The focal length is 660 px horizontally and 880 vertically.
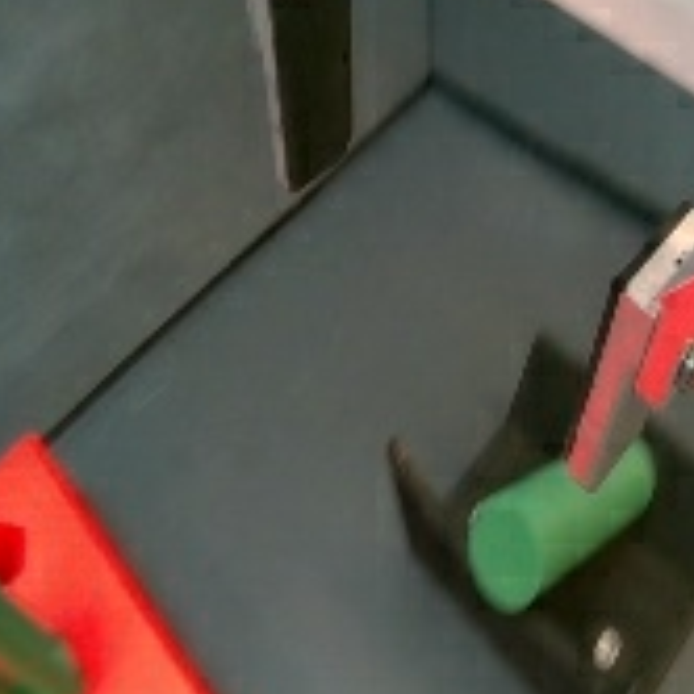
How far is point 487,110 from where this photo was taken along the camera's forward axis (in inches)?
19.13

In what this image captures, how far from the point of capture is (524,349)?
37.9cm

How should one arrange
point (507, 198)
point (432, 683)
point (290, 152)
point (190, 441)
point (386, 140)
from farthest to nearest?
1. point (386, 140)
2. point (507, 198)
3. point (190, 441)
4. point (432, 683)
5. point (290, 152)

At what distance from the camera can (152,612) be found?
12.68 inches

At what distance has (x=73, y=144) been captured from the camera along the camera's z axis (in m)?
0.428

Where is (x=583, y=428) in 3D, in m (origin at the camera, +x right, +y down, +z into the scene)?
(0.046, 0.012, 0.123)

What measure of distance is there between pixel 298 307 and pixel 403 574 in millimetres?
163

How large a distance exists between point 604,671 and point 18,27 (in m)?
0.425

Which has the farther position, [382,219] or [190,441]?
[382,219]

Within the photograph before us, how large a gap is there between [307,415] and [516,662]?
0.543 ft

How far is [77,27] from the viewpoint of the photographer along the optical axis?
431mm

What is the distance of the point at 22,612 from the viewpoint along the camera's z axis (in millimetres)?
255

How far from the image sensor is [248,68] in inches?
18.35

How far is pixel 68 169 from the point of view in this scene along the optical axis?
16.80 inches

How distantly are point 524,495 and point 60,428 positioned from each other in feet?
1.007

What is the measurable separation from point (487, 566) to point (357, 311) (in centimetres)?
20.1

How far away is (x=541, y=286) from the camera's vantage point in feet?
1.312

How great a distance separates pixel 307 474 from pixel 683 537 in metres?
0.196

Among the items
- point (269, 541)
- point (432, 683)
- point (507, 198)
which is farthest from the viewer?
point (507, 198)

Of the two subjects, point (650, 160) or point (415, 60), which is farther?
point (415, 60)

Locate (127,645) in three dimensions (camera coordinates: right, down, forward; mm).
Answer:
(-95, 98, 285)

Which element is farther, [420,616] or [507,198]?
[507,198]

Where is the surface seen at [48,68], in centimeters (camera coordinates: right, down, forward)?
(-18.2, -12.7, 42.4)
